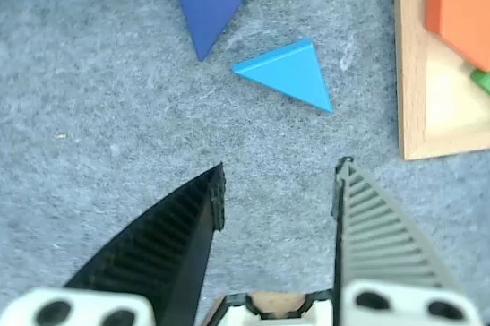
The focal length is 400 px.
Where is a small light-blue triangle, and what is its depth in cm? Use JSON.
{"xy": [289, 69], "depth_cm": 16.0}
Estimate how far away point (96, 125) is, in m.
0.18
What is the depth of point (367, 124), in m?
0.18
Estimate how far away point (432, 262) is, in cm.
7.8
